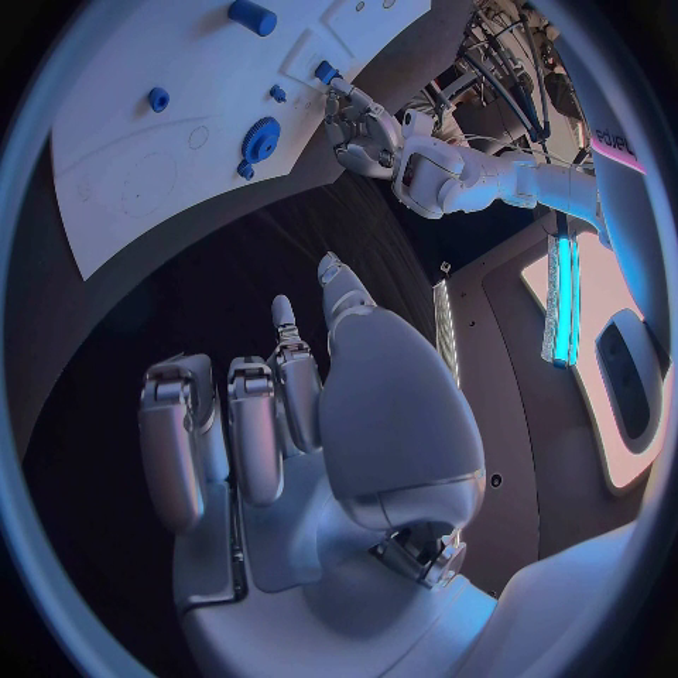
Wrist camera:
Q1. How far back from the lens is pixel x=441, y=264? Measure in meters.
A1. 2.554 meters

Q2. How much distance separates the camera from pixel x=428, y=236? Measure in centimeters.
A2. 242.4 centimeters

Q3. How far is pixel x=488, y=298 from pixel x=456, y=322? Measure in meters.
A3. 0.447 meters

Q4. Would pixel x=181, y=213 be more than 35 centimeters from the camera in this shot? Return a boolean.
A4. false

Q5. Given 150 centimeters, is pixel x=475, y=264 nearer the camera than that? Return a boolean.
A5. false

